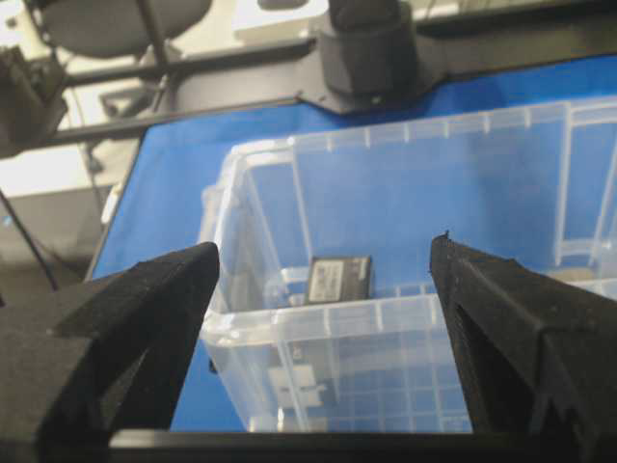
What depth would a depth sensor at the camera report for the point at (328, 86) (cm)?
78.7
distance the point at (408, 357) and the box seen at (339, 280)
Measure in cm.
15.5
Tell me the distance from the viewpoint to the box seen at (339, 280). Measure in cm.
52.3
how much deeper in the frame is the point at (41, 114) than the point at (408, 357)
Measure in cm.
49.8
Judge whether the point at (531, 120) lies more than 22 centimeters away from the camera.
Yes.
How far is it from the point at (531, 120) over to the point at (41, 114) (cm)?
67.8
